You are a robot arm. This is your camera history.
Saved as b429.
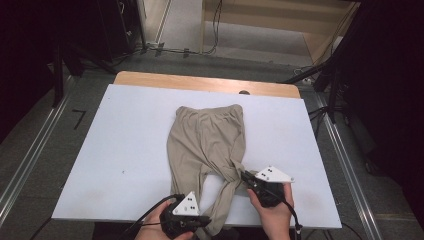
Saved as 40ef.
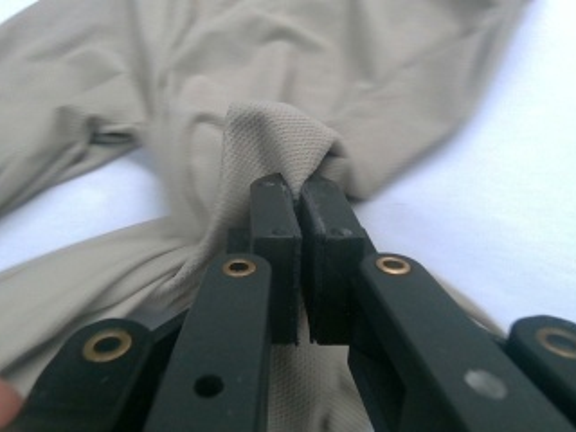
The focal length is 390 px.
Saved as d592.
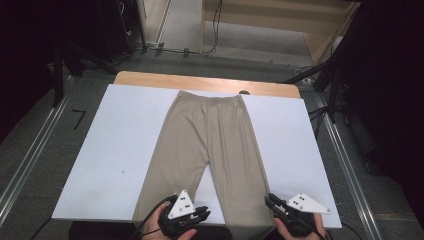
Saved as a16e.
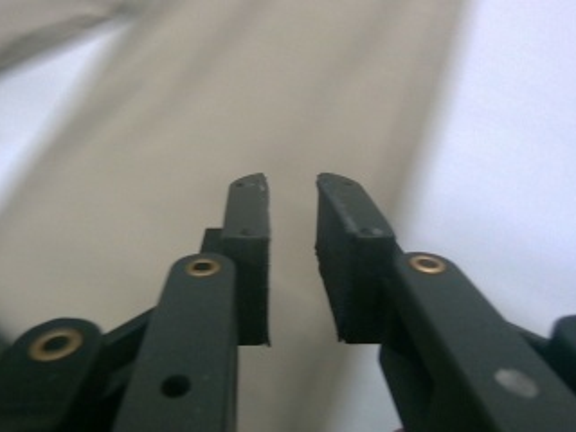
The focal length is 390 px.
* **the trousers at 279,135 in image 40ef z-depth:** 11 cm
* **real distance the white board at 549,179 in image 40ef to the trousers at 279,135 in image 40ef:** 14 cm
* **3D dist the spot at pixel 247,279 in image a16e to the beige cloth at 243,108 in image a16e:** 13 cm
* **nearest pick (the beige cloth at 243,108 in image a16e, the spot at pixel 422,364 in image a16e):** the spot at pixel 422,364 in image a16e
